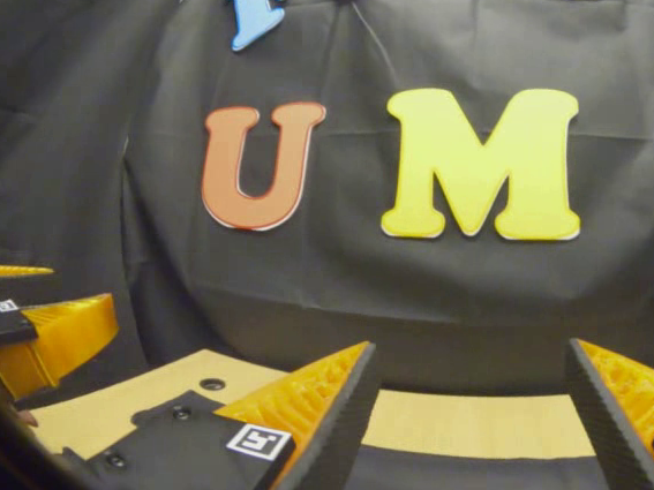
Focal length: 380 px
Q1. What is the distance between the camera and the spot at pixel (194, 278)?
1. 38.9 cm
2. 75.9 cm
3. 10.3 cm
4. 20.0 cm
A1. 2

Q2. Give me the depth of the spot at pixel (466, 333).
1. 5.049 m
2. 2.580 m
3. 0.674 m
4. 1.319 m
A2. 3

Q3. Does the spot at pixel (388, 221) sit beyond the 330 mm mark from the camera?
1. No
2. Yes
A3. 2

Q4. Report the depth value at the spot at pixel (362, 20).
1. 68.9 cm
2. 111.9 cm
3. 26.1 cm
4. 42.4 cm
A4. 1

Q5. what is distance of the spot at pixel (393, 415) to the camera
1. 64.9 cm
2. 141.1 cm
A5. 1

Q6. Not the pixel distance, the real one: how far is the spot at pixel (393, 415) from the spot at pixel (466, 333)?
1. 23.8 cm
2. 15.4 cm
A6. 1

